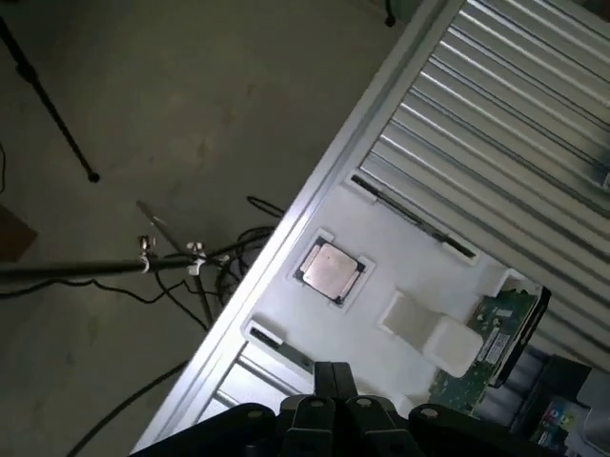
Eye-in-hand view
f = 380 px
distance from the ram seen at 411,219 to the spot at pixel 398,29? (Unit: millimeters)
1197 millimeters
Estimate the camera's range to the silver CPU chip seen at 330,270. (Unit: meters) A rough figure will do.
0.35 meters
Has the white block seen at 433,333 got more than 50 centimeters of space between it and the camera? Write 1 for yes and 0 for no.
0
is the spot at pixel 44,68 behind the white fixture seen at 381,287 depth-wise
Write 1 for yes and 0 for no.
1
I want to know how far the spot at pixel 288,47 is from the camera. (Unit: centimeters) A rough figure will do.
129 centimeters
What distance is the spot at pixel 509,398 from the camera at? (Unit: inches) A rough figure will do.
14 inches
